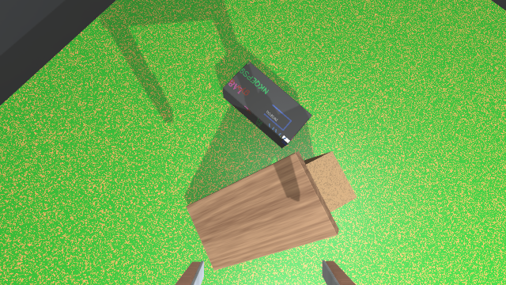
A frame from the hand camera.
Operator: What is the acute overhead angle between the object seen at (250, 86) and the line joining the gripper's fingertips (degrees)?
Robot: 41
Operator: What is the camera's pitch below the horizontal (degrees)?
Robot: 78
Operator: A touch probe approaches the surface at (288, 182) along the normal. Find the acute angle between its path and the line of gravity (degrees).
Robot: 36
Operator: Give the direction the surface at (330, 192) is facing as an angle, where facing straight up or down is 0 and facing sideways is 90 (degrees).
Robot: 0
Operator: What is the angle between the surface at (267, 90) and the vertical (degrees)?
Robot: 90
